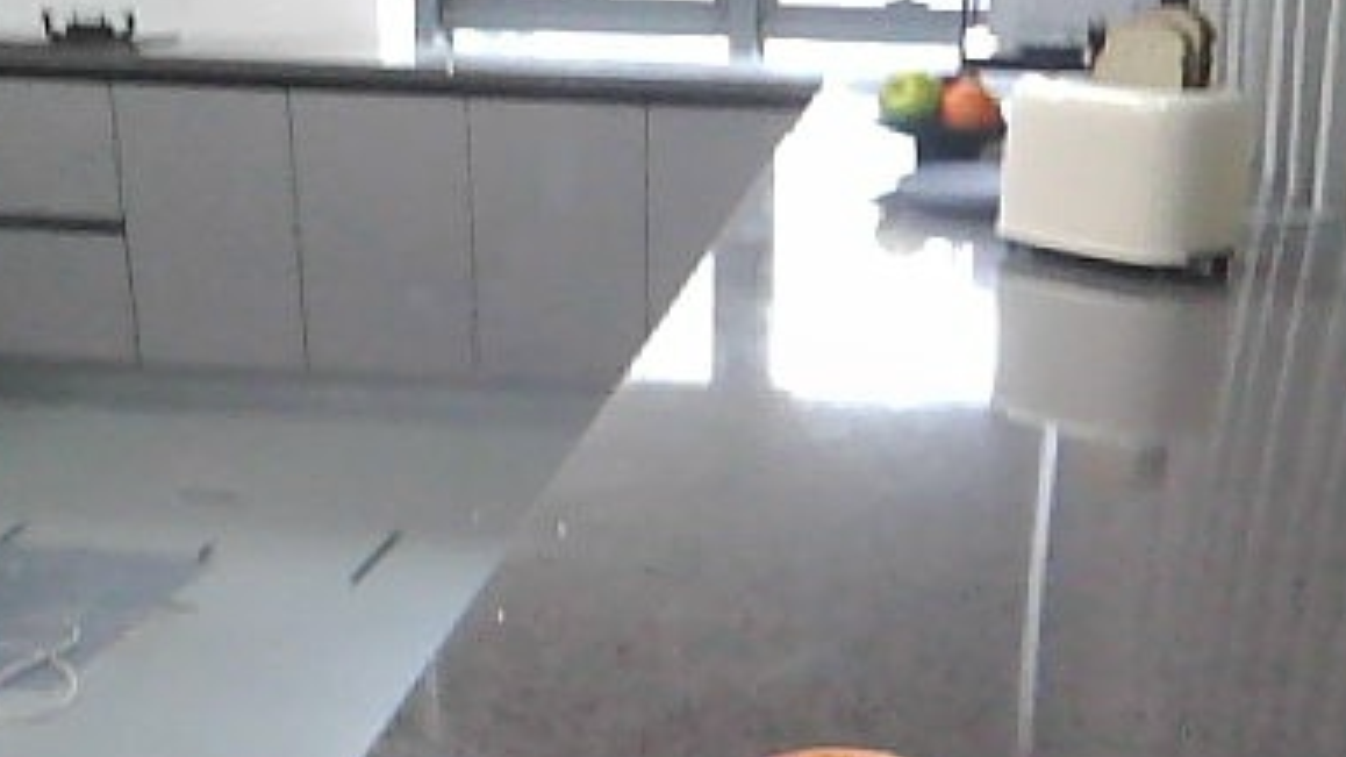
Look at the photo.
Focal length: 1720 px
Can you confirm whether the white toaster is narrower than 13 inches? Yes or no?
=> Yes.
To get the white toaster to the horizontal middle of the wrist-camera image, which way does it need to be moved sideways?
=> Left.
